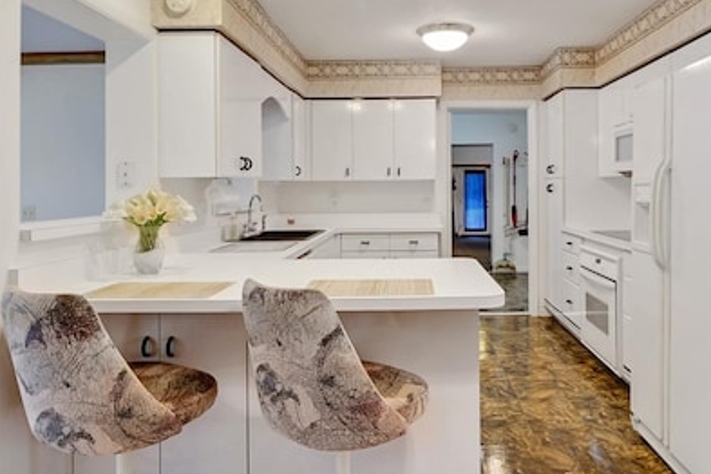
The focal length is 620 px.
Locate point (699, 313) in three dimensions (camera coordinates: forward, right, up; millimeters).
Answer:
(2206, 1300, -290)

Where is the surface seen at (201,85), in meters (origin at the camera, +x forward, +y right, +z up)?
(3.23, -0.74, 0.74)

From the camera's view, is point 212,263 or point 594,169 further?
point 594,169

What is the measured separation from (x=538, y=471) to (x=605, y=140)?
10.5ft

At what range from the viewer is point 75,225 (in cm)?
255

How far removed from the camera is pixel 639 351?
111 inches

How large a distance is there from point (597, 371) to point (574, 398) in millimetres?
609

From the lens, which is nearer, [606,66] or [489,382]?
[489,382]

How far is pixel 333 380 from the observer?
1.64 metres

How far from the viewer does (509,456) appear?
8.96 feet

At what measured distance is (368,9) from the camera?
418cm

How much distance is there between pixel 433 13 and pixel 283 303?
3.12 meters

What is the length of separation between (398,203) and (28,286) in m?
4.31

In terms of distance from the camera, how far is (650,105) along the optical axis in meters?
2.73

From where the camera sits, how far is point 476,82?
5.92 meters

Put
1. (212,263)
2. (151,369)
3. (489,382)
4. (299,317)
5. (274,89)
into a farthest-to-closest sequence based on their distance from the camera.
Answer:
1. (274,89)
2. (489,382)
3. (212,263)
4. (151,369)
5. (299,317)

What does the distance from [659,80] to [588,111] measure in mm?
2653

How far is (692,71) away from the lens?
2.31 metres

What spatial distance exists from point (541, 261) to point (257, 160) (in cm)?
301

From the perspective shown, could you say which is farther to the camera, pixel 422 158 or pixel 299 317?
pixel 422 158

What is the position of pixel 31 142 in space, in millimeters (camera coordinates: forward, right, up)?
(4455, -2120, 619)

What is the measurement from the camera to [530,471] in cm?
258

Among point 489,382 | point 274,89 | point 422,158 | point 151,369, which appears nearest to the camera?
point 151,369
